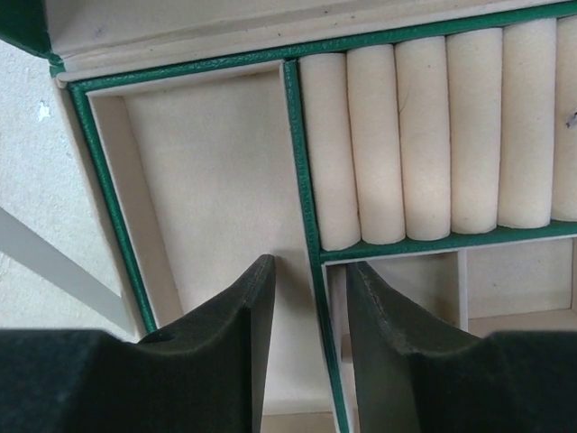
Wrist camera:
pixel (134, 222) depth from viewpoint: 140 millimetres
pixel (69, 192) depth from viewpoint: 198 millimetres
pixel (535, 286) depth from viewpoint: 143 millimetres
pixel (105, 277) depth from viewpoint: 211 millimetres
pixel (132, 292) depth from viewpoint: 144 millimetres
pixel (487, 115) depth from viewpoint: 112 millimetres
